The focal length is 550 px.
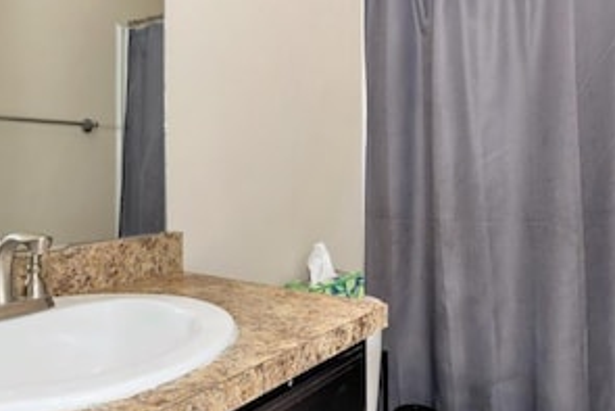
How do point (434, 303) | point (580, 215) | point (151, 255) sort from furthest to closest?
point (434, 303) → point (580, 215) → point (151, 255)

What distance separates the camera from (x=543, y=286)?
5.17 feet

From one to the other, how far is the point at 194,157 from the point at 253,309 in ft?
1.69

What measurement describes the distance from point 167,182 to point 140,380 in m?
0.73

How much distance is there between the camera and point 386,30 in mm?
1861

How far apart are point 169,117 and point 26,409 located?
0.84 m

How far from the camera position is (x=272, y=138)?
1.55 meters

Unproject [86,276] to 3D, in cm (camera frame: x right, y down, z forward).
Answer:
(-43, 14, 110)

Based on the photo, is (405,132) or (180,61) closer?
(180,61)

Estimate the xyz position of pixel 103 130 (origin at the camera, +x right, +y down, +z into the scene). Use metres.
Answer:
(-0.43, -0.16, 1.18)

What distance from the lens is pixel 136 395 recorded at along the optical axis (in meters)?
0.59

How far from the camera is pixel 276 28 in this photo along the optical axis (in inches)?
61.5

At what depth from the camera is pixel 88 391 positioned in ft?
1.86

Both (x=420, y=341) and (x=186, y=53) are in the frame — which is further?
(x=420, y=341)

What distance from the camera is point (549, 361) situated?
156 centimetres

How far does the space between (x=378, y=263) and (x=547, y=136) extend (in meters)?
0.68

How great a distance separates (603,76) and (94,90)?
4.32 feet

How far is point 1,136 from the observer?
101cm

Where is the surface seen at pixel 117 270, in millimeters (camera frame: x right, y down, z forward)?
(-390, 134, 1150)

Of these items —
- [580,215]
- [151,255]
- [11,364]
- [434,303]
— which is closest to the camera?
[11,364]

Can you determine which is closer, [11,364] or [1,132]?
[11,364]

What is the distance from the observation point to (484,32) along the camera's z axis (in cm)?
167

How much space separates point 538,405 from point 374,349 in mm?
513
